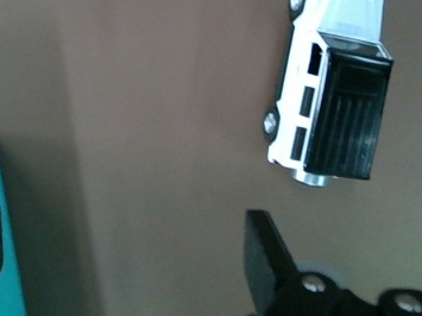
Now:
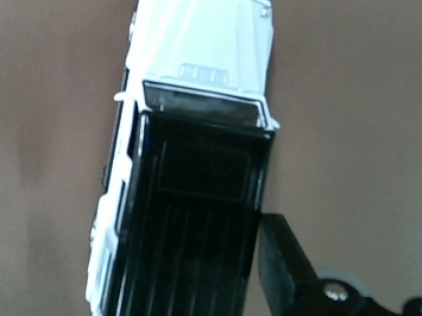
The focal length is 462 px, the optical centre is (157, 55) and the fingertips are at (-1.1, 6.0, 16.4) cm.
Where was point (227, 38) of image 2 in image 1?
[361, 8]
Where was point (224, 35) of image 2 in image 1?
[359, 6]
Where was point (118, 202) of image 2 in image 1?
[302, 99]
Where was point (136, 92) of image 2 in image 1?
[313, 38]
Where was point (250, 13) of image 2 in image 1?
out of view
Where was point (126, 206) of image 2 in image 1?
[318, 99]
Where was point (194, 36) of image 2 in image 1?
[343, 6]
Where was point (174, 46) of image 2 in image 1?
[332, 12]
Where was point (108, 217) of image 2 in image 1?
[291, 109]
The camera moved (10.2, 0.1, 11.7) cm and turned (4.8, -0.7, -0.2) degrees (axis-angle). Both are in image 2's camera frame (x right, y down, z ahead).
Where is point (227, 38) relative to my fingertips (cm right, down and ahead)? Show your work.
Same point in image 1: (361, 8)
Lens distortion: small
With the camera's turn undone = (361, 8) rotated by (-4.8, 0.7, 0.2) degrees = (367, 47)
Shift in x = 367 − 227 = 140 px
Pixels from centre = 367 − 157 = 210 px
Depth = (focal length × move right − pixels from centre × move ahead) ÷ shift = (462 × 10.2 − 210 × 11.7) ÷ 140 = (4712.4 − 2457) ÷ 140 = 2255.4 ÷ 140 = 16.1 cm
Right of the camera = (x − centre x) × depth ÷ focal length = (227 − 157) × 16.1 ÷ 462 = 2.4 cm
Down from the camera = (y − centre y) × depth ÷ focal length = (38 − 55) × 16.1 ÷ 462 = -0.6 cm
Offset = (right, down, depth) − fingertips = (2.4, -0.6, 16.1) − (-1.1, 6.0, 16.4) = (3.5, -6.6, -0.3) cm
Is that point where the fingertips would close? no
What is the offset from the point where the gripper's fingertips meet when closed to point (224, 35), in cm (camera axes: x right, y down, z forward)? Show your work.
Same point in image 1: (359, 6)
Lens distortion: small
With the camera's turn undone = (359, 6) rotated by (-4.8, 0.7, 0.2) degrees = (365, 45)
Shift in x = 365 − 224 = 141 px
Pixels from centre = 365 − 157 = 208 px
Depth = (focal length × move right − pixels from centre × move ahead) ÷ shift = (462 × 10.2 − 208 × 11.7) ÷ 141 = (4712.4 − 2433.6) ÷ 141 = 2278.8 ÷ 141 = 16.2 cm
Right of the camera = (x − centre x) × depth ÷ focal length = (224 − 157) × 16.2 ÷ 462 = 2.3 cm
Down from the camera = (y − centre y) × depth ÷ focal length = (35 − 55) × 16.2 ÷ 462 = -0.7 cm
Offset = (right, down, depth) − fingertips = (2.3, -0.7, 16.2) − (-1.1, 6.0, 16.4) = (3.4, -6.7, -0.2) cm
Is that point where the fingertips would close? no
